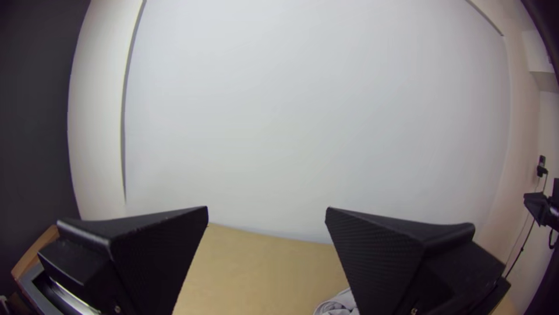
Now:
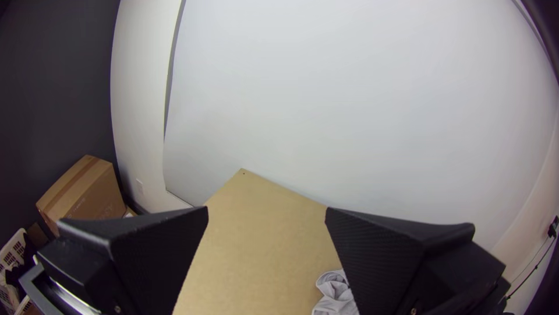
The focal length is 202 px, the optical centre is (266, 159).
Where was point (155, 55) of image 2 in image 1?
[108, 112]
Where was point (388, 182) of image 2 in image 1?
[360, 198]
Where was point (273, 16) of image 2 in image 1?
[214, 57]
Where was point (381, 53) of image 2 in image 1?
[323, 72]
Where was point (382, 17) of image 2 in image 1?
[318, 37]
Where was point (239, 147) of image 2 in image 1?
[199, 198]
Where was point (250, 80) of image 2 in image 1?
[200, 127]
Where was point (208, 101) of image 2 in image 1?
[162, 154]
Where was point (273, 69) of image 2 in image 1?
[221, 111]
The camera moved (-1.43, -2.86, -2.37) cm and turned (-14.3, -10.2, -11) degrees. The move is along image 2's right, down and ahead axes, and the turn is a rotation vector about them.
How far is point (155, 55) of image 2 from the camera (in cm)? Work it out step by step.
Same point in image 1: (108, 112)
Lens distortion: too large to triangulate
Estimated depth ≈ 70.5 cm
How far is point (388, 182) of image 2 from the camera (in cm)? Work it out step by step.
Same point in image 1: (360, 198)
Lens distortion: too large to triangulate
Estimated depth ≈ 58.9 cm
